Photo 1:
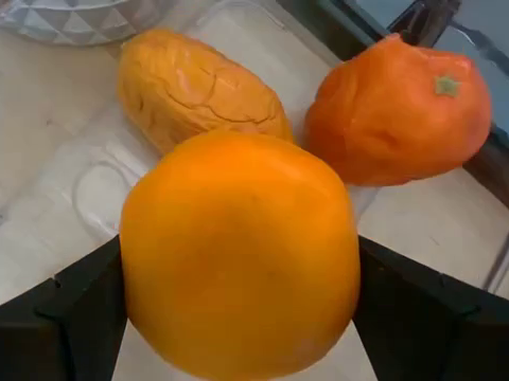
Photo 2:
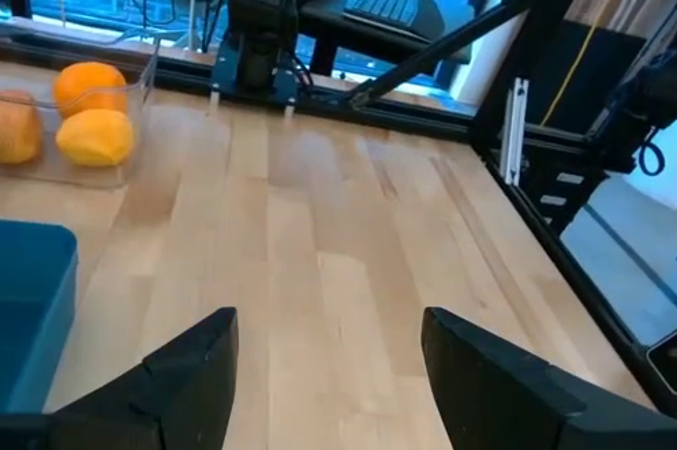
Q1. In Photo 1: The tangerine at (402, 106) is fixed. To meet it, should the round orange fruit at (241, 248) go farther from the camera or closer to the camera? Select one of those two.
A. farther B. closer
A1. A

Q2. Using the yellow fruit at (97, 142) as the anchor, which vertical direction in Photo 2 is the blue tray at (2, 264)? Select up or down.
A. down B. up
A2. A

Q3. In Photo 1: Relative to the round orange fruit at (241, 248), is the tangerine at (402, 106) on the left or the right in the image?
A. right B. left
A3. A

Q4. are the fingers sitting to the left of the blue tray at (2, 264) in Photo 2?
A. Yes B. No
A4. B

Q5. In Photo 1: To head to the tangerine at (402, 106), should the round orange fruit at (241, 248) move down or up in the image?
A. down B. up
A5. B

